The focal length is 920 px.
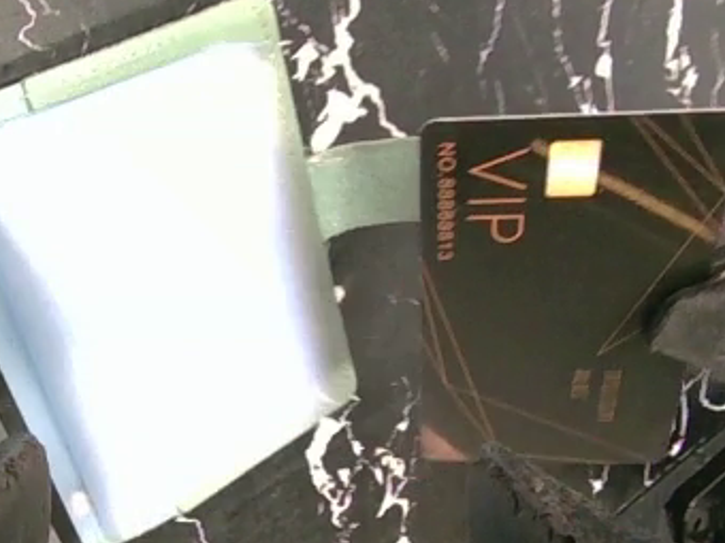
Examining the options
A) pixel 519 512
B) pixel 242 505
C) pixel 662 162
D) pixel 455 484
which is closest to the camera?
pixel 519 512

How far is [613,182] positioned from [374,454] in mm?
125

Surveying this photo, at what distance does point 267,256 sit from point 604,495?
212 millimetres

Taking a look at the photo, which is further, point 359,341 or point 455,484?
point 455,484

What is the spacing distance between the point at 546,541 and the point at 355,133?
14.6 cm

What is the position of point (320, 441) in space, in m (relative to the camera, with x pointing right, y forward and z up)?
(-0.012, 0.249, -0.047)

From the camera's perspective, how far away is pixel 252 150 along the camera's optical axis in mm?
202

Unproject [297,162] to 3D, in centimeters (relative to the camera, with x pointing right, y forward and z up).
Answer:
(-1.6, 21.6, 2.5)

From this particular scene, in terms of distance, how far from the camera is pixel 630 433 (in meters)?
0.201

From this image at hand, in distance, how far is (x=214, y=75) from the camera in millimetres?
191

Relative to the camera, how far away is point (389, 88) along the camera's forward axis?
24.1 cm

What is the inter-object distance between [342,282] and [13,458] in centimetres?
12.8

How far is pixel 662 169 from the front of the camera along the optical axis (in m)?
0.167

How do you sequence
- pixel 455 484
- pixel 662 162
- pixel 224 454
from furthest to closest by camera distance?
pixel 455 484, pixel 224 454, pixel 662 162

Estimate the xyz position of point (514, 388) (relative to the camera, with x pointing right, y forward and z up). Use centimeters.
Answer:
(3.1, 19.6, -2.5)

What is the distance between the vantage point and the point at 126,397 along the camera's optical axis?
190 mm

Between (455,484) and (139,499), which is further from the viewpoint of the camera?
(455,484)

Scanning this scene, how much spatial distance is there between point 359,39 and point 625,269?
0.301ft

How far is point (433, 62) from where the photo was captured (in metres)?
0.250

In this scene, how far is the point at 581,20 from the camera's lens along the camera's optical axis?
11.43 inches

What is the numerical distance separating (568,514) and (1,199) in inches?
4.42

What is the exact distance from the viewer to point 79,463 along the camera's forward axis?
18.5 centimetres

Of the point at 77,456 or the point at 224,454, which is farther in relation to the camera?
the point at 224,454
